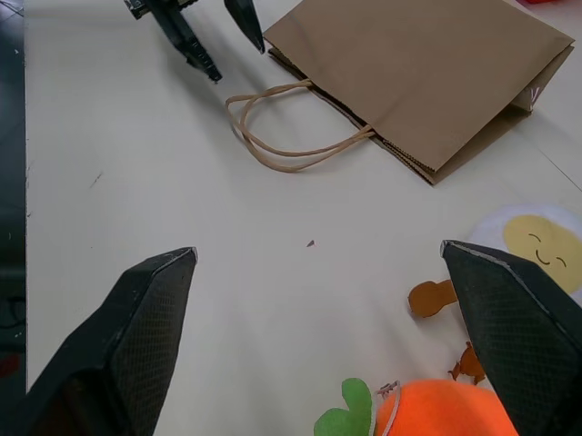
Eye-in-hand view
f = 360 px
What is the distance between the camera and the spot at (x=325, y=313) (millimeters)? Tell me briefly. Maybe 212 mm.
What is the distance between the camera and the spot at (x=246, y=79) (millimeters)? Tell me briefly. Maybe 321 mm.
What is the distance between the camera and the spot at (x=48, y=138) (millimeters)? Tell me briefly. Maybe 264 mm.
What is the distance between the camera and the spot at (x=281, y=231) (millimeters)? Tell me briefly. Maybe 239 mm.
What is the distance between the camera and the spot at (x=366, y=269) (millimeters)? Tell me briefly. Maybe 230 mm.
